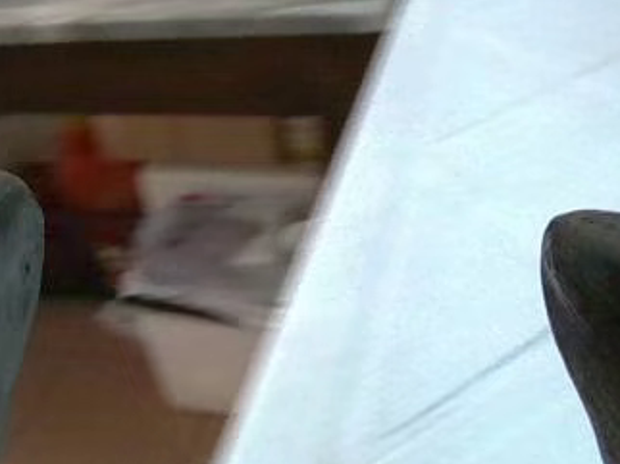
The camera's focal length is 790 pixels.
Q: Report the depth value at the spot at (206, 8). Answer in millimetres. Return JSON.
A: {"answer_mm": 549}
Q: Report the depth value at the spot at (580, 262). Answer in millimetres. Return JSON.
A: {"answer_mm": 98}
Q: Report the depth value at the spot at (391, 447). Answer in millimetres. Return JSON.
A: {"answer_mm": 215}
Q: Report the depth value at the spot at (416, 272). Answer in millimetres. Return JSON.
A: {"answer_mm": 276}
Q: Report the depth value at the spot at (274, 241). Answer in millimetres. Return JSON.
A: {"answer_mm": 1043}
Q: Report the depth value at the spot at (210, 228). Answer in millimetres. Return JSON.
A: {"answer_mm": 1086}
